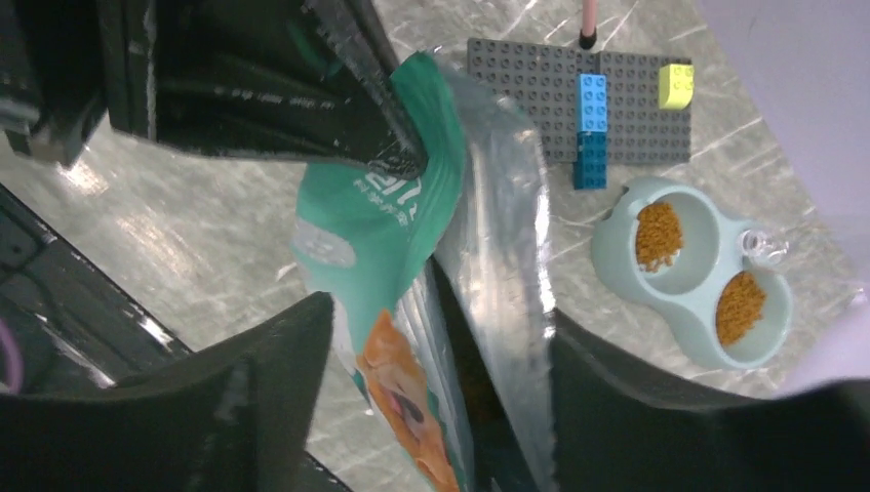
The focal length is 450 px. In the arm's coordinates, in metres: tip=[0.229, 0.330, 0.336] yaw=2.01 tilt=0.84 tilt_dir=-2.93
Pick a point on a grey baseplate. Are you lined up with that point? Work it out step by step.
Grey baseplate: pixel (526, 71)
Going straight down, the gripper lands at: (425, 299)
Error right in the image: about 0.177 m
Error up in the image: about 0.189 m
Image right, in the arm's axes = (cos(yaw), sin(yaw)) = (cos(2.01), sin(2.01)) = (-0.425, 0.905)
Image up, in the arm's axes = (-sin(yaw), cos(yaw)) = (-0.905, -0.425)
Move = error right * image right + error up * image up = 0.177 * (-0.425, 0.905) + 0.189 * (-0.905, -0.425) = (-0.246, 0.080) m
New position = tip + move = (0.229, 0.330) + (-0.246, 0.080) = (-0.017, 0.410) m
Distance to move = sqrt((-0.246)^2 + 0.080^2) = 0.259 m
Lined up (within 0.02 m)? 0.259 >= 0.02, so no
